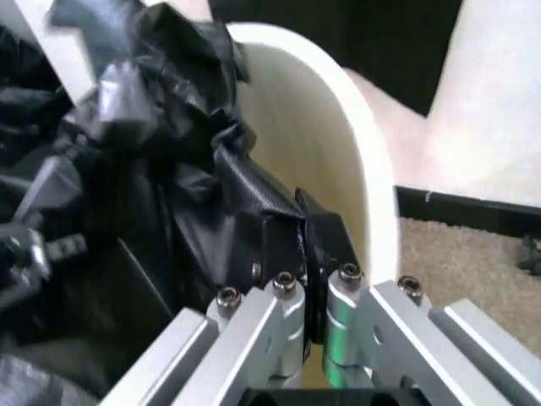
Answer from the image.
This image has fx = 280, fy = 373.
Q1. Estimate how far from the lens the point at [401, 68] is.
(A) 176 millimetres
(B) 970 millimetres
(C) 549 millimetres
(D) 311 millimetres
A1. D

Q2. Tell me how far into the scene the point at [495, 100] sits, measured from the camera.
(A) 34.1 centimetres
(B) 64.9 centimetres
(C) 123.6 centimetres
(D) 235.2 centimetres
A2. A

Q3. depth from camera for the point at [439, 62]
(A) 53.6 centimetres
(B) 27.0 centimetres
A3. B

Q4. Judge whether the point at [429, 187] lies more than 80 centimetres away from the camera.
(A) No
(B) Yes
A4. A

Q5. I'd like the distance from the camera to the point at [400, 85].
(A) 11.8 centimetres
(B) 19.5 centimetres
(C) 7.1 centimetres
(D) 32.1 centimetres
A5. D

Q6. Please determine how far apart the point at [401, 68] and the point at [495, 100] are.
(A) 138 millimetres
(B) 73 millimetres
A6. A

